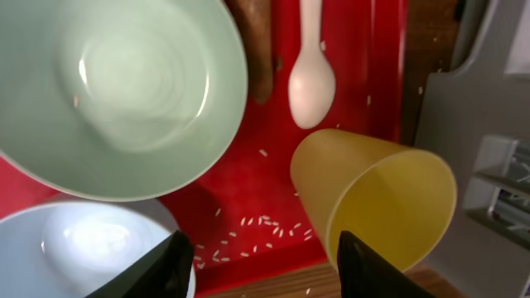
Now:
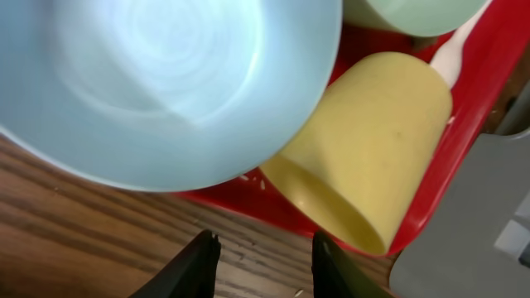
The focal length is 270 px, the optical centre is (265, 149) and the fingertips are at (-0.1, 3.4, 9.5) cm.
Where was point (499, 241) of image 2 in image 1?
[468, 199]
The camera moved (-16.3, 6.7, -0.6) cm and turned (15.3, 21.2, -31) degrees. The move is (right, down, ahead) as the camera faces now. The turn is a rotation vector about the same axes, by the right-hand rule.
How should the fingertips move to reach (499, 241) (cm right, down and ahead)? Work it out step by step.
In image 1: (468, 199)
Lens distortion: small
Corrected for the turn = (468, 199) rotated by (-15.3, -21.2, 31) degrees = (292, 334)
Shift in x = 292 − 499 = -207 px
Pixels from centre = 292 − 265 = 27 px
Depth = (focal length × move right − pixels from centre × move ahead) / shift = (270 × (-16.3) − 27 × (-0.6)) / (-207) = (-4401 − (-16.2)) / (-207) = -4384.8 / (-207) = 21.2 cm
Right of the camera ≈ 18.7 cm
Down from the camera ≈ 7.3 cm
From the fingertips = (right, down, depth) − fingertips = (18.7, 7.3, 21.2) − (-0.1, 3.4, 9.5) = (18.8, 3.9, 11.7) cm
Between the fingers? no
